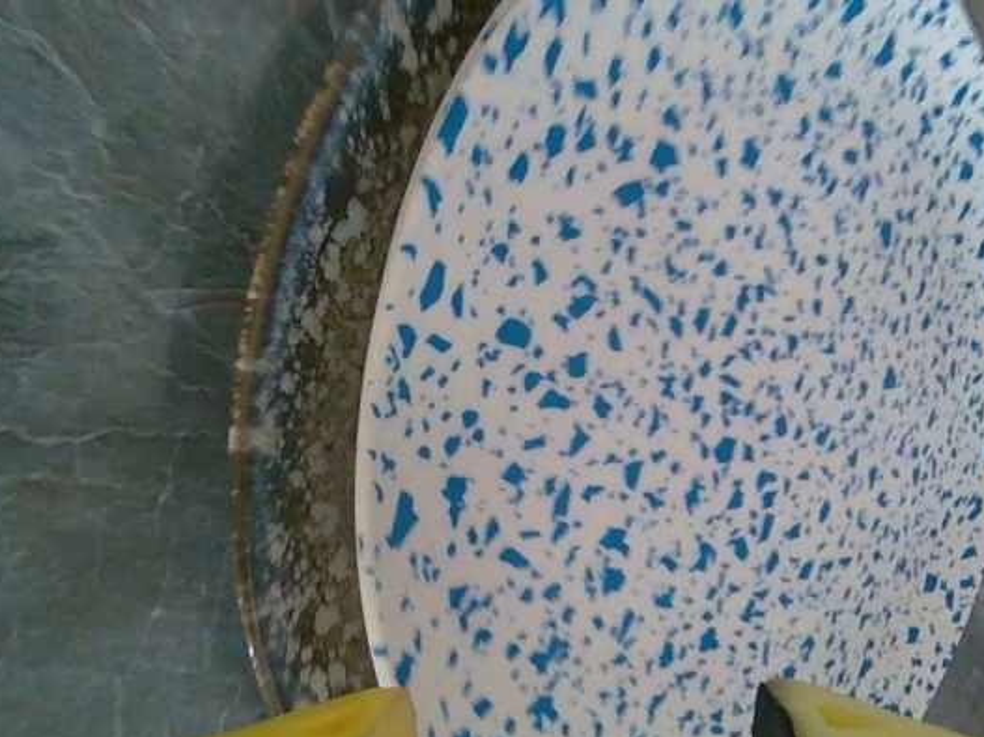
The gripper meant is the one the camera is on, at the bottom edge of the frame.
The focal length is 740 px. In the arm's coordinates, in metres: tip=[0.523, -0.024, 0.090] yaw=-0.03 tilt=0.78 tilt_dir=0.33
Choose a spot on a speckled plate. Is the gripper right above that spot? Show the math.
Speckled plate: at (693, 359)
Where the gripper would land: (429, 627)
Error right in the image ≈ 0.070 m
Error up in the image ≈ 0.039 m
Image right, in the arm's axes = (cos(yaw), sin(yaw)) = (cos(-0.03), sin(-0.03)) = (1.000, -0.030)
Image up, in the arm's axes = (-sin(yaw), cos(yaw)) = (0.030, 1.000)
Move = error right × image right + error up × image up = 0.070 × (1.000, -0.030) + 0.039 × (0.030, 1.000) = (0.071, 0.037) m
Target = tip + move = (0.523, -0.024) + (0.071, 0.037) = (0.594, 0.013) m
Distance to move = √(0.071² + 0.037²) = 0.080 m
Lined up (within 0.02 m)? 0.080 ≥ 0.02, so no
